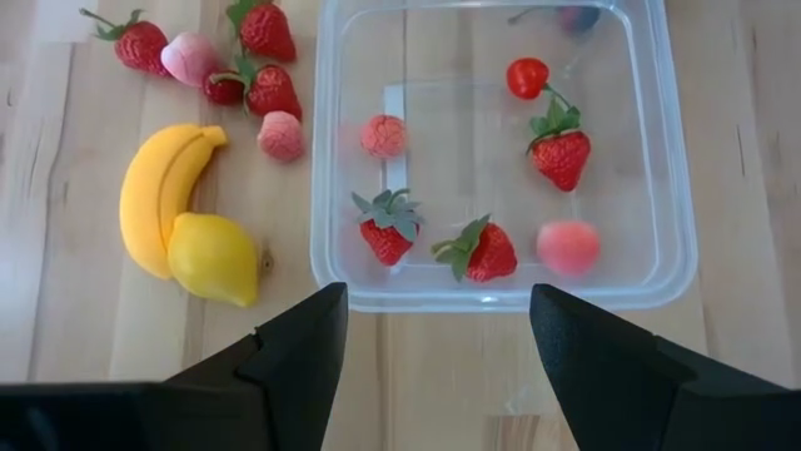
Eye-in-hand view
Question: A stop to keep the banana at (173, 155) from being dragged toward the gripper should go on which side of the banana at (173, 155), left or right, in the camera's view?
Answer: Right

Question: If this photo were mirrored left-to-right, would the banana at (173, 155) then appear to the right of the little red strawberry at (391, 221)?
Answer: Yes

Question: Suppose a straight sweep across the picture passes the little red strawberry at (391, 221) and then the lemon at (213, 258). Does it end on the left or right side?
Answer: Left

